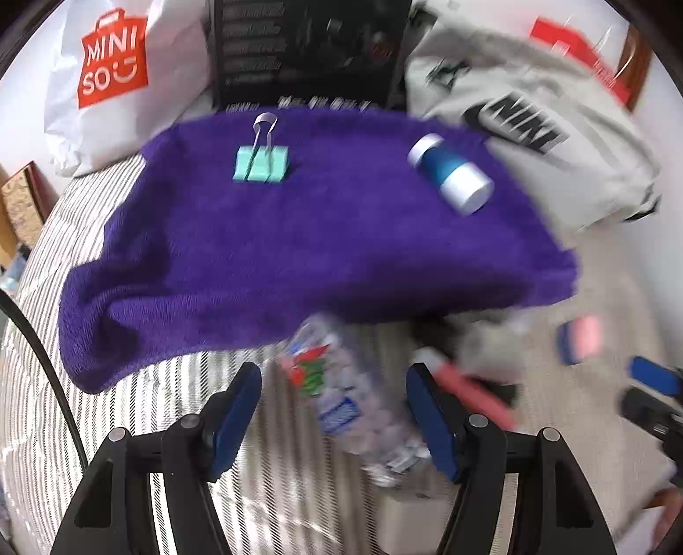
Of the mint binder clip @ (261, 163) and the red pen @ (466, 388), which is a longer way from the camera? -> mint binder clip
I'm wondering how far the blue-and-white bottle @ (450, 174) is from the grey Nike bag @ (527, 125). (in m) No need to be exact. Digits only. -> 0.14
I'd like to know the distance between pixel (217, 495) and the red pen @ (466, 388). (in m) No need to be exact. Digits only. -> 0.15
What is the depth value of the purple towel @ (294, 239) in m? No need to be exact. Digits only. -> 0.18
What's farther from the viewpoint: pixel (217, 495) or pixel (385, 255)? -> pixel (385, 255)
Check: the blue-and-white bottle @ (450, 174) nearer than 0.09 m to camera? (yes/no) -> No
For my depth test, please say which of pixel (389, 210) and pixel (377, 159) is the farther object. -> pixel (377, 159)
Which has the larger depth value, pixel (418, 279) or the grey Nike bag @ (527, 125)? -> grey Nike bag @ (527, 125)
